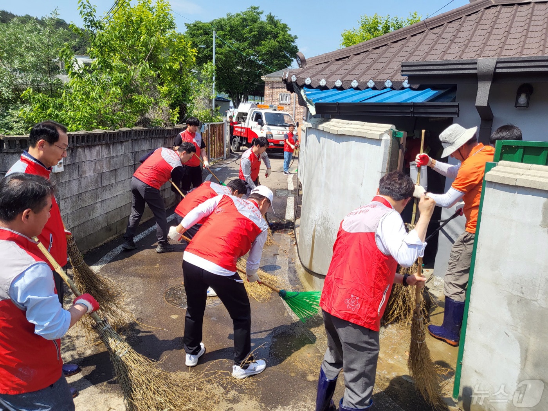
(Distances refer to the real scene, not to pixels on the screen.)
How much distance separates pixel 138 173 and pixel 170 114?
517 centimetres

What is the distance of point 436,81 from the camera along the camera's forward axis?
5090 millimetres

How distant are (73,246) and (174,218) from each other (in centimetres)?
408

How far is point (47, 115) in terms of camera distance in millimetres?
7684

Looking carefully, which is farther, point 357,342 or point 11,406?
point 357,342

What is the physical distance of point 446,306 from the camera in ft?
13.6

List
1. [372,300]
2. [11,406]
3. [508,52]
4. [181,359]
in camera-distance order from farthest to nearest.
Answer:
[508,52]
[181,359]
[372,300]
[11,406]

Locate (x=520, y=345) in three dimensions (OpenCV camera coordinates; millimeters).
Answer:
(1637, 928, 2668)

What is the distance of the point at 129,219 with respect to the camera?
6523mm

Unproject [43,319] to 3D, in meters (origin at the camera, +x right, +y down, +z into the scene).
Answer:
(-1.06, 0.52, 1.85)

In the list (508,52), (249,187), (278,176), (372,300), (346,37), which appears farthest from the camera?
(346,37)

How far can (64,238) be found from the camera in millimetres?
3211

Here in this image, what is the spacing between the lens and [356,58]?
23.9 ft

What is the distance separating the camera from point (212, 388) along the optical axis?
3.35 m

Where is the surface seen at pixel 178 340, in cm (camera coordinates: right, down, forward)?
(-95, 135, 402)

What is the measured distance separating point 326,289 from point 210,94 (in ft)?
57.2

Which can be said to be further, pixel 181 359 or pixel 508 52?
pixel 508 52

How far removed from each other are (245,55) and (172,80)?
29.2 metres

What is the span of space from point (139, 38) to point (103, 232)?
6.89 meters

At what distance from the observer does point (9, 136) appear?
4.57 metres

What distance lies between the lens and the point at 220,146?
16.1 meters

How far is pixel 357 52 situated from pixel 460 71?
3079 mm

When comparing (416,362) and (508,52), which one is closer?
(416,362)
